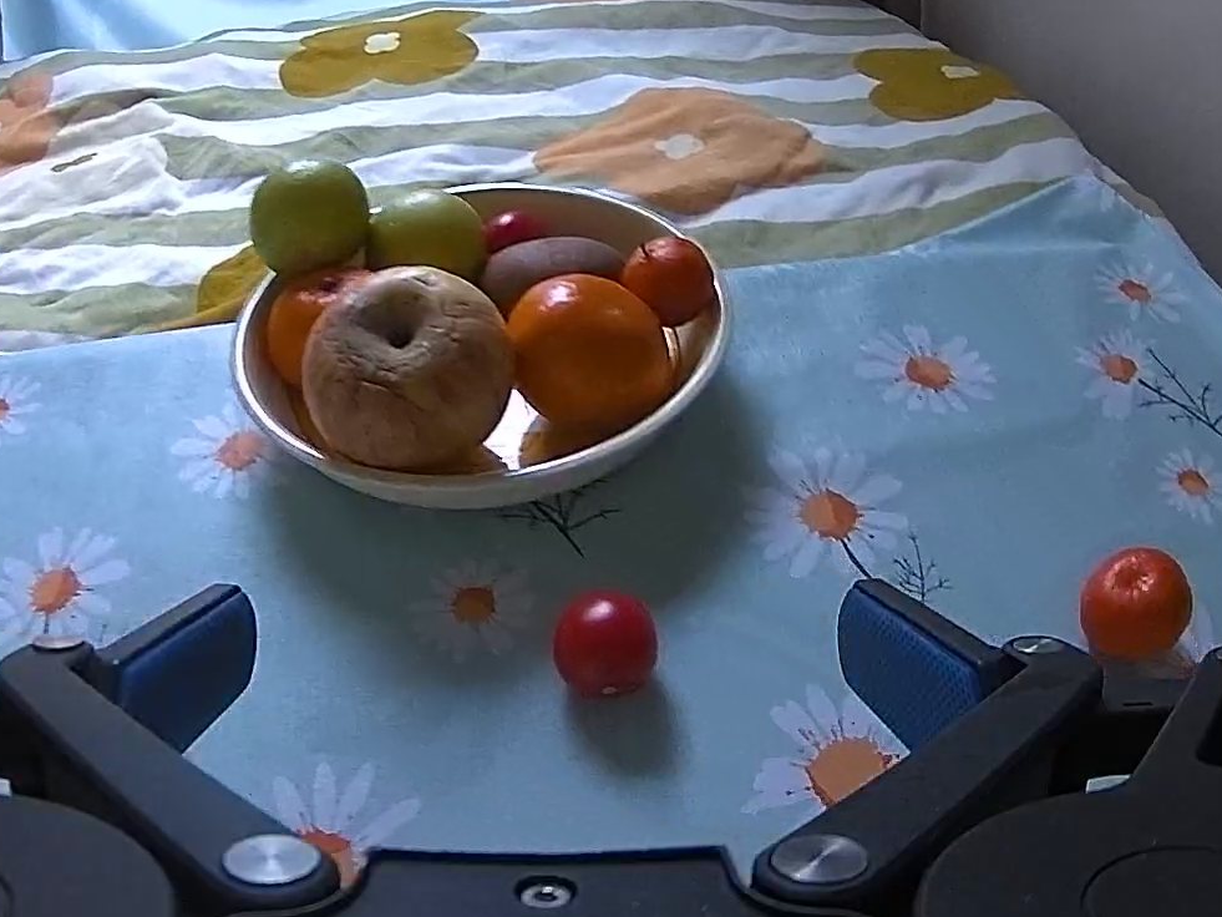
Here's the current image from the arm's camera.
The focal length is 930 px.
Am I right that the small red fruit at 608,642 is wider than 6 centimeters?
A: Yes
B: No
B
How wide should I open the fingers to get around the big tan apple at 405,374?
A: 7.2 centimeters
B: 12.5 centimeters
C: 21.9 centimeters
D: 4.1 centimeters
A
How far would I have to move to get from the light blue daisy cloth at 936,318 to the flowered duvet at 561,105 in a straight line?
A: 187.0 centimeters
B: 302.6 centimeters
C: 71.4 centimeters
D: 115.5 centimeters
C
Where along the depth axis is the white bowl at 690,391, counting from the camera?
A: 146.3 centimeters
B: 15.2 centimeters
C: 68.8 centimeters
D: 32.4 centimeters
D
